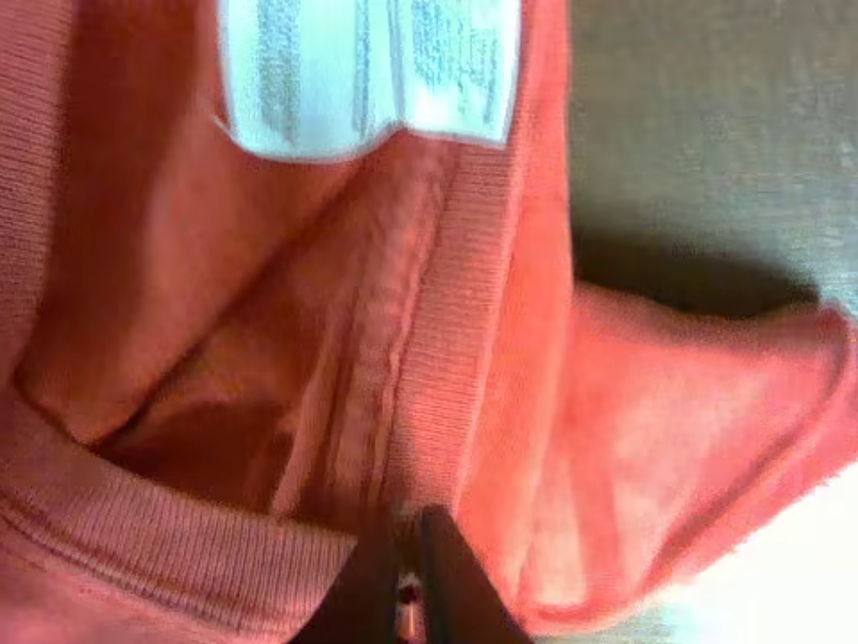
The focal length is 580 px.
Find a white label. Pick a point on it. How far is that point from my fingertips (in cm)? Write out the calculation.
Where the fingertips would meet: at (408, 533), depth ≈ 9.5 cm
White label: at (370, 72), depth ≈ 11.4 cm
Ahead = object depth − fingertip depth = 11.4 − 9.5 = 1.9 cm
Right of the fingertips ≈ -0.7 cm
Down from the fingertips ≈ -8.4 cm
Total distance = √(ahead² + right² + down²) = √(1.9² + (-0.7)² + (-8.4)²) = 8.6 cm
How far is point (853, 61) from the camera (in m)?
0.118
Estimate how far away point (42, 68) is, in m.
0.120
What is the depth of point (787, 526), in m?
0.153
